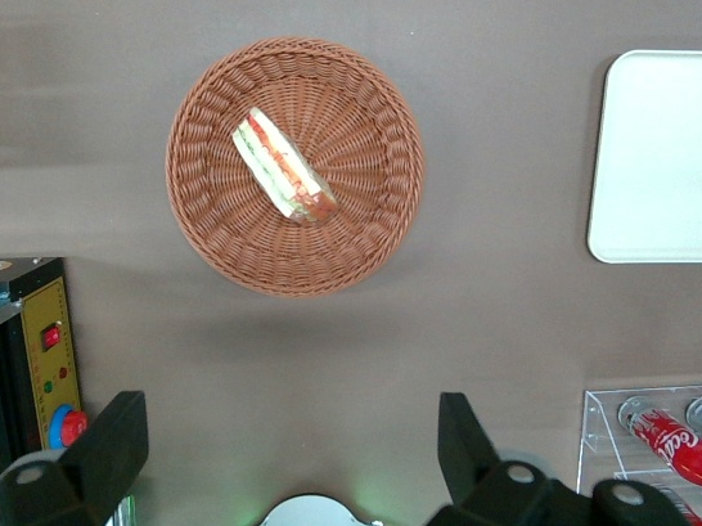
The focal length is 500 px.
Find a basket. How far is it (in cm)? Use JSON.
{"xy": [343, 112], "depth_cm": 59.2}
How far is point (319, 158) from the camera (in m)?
0.602
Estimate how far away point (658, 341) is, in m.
0.683
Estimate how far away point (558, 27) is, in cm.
59.2
